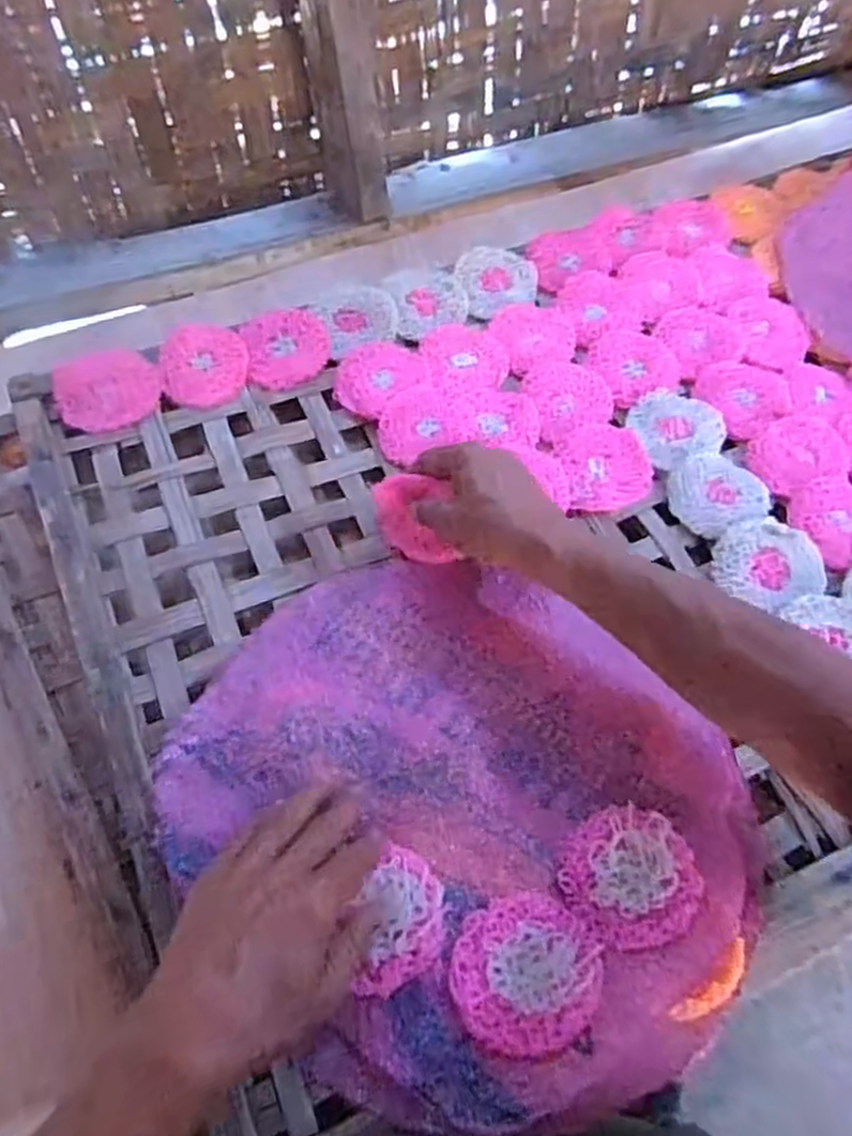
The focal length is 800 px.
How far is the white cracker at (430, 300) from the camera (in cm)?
71.0
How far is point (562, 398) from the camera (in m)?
0.664
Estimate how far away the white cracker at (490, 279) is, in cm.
72.9
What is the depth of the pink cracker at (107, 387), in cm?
63.7
